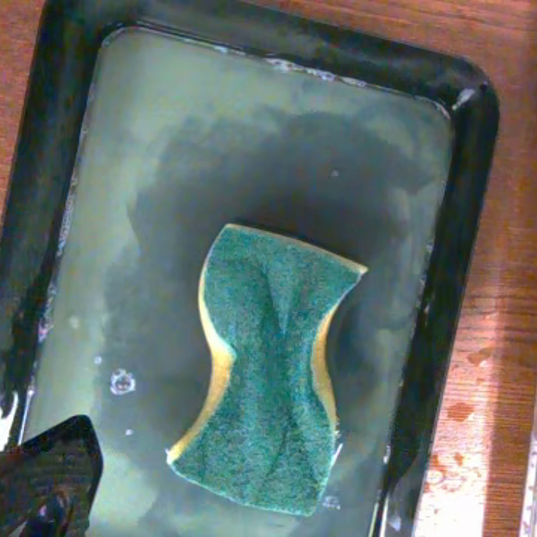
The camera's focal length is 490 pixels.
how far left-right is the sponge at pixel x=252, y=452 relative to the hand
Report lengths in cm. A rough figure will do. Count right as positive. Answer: -4
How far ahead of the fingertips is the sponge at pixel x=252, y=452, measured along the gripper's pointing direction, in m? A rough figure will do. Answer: 0.08
